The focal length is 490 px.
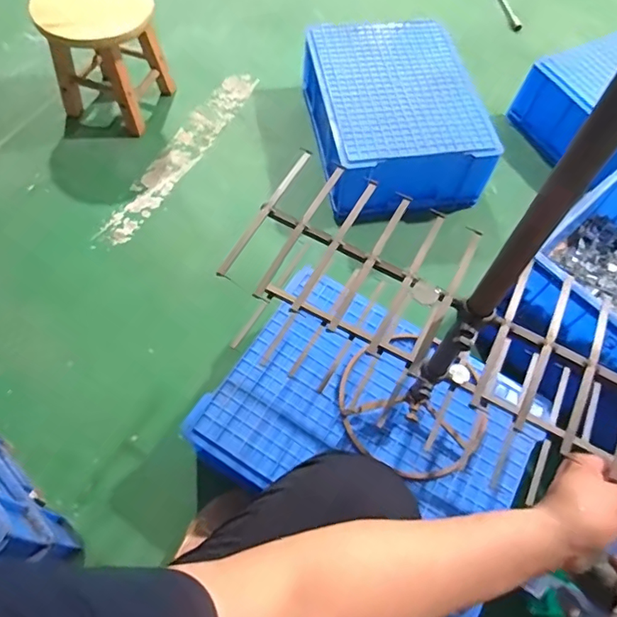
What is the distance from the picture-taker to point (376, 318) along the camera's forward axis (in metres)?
0.803

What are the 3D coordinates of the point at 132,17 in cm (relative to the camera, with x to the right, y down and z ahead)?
(-35.3, -58.6, 99.3)

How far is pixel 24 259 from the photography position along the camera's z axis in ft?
3.418

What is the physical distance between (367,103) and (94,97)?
723mm

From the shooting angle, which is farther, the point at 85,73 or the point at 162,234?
the point at 85,73

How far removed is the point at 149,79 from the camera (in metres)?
1.173

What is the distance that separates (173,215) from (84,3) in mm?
438

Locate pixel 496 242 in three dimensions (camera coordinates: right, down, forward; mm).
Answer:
(407, -142, 1071)

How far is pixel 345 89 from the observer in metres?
1.049

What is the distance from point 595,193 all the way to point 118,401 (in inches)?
35.20

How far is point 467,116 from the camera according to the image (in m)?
1.012

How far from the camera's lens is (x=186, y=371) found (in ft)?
3.065

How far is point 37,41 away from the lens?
4.164 feet

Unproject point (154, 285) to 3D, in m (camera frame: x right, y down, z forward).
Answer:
(-0.320, -0.048, 1.027)

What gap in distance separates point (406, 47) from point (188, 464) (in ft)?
3.269

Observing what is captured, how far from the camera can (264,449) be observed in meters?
0.706

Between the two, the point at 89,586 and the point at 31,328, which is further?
the point at 31,328

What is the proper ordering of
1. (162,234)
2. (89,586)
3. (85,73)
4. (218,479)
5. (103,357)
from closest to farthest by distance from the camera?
(89,586) → (218,479) → (103,357) → (162,234) → (85,73)

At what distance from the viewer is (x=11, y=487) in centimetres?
67.1

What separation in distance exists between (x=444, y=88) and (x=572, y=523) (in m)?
0.926

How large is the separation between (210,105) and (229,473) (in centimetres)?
88.4

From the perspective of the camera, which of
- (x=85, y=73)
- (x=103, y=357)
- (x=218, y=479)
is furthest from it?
(x=85, y=73)

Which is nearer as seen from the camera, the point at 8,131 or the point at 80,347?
the point at 80,347
